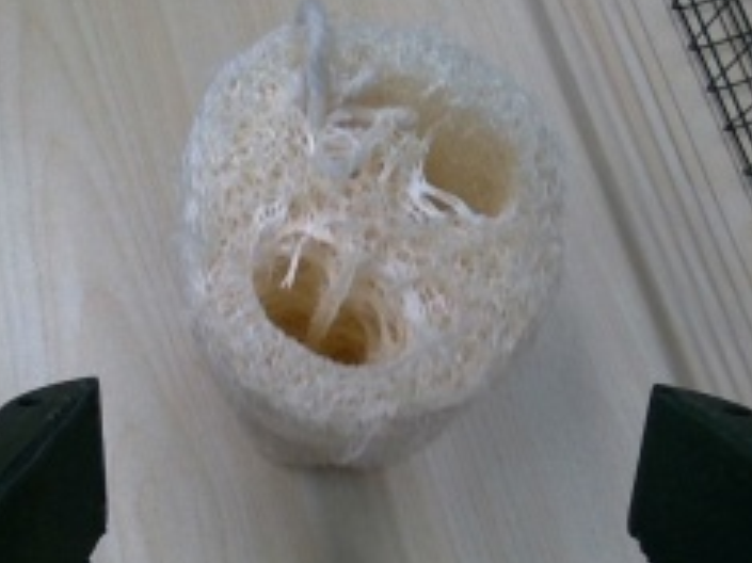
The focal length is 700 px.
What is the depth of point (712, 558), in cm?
8.2
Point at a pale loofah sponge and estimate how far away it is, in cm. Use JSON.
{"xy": [369, 238], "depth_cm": 10.3}
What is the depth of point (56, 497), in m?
0.082
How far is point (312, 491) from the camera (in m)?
0.172
